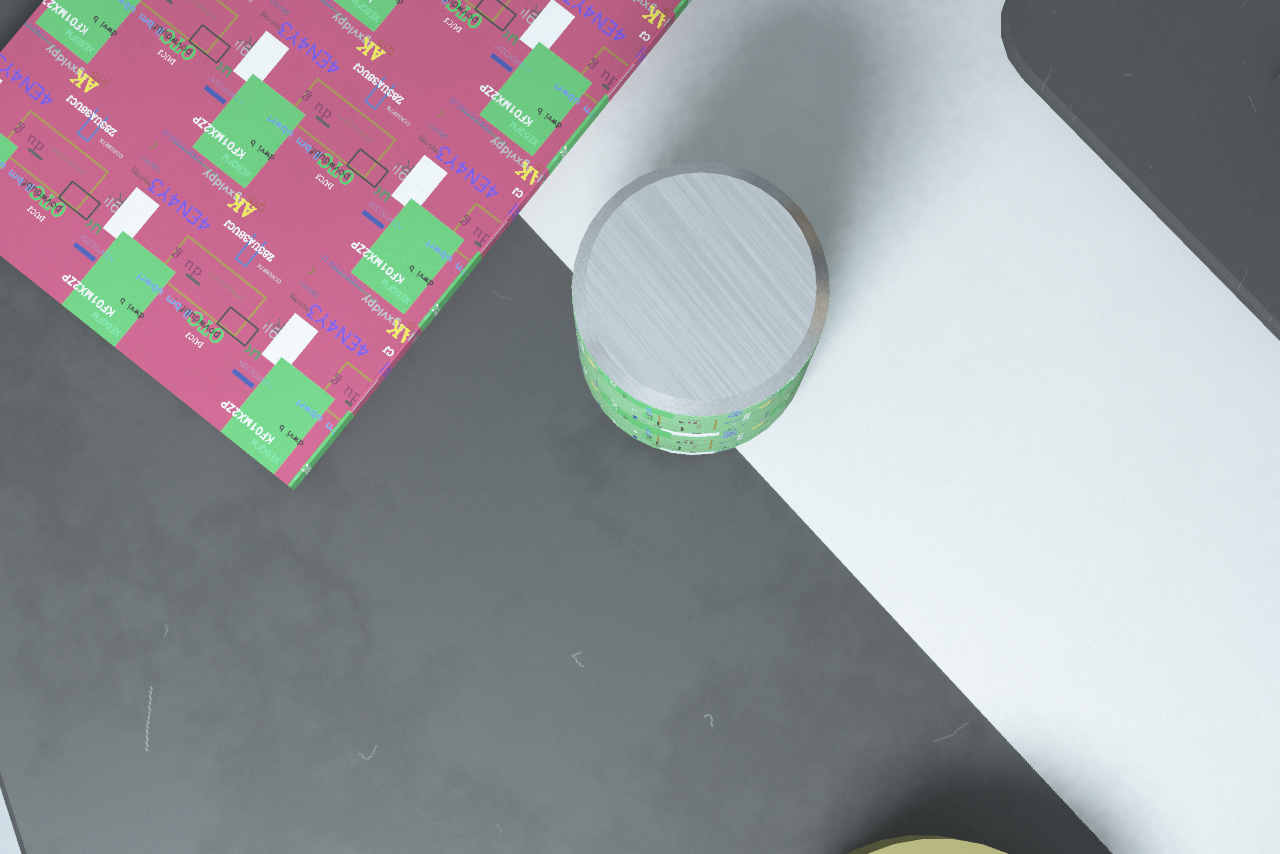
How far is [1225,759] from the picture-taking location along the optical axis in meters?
0.92

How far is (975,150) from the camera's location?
94.2cm

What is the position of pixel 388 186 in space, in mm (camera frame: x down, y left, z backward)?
(-77, 81, -929)

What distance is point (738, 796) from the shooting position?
91.9cm

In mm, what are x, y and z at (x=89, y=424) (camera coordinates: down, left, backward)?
(-1, 178, -933)

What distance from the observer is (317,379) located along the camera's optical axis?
922mm

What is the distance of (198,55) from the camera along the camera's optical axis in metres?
0.93

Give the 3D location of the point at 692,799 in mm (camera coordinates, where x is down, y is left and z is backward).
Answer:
(119, -17, -919)

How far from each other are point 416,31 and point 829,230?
0.487ft

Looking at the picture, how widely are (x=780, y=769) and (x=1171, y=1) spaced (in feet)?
0.92

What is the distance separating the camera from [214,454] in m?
0.93

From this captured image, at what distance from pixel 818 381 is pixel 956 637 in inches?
3.67

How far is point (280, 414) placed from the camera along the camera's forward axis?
36.23 inches

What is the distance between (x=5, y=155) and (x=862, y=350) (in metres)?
0.28

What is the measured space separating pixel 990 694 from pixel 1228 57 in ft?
0.72

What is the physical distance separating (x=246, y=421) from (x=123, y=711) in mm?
101

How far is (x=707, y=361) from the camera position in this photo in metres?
0.82

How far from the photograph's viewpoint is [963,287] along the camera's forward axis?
0.94 metres
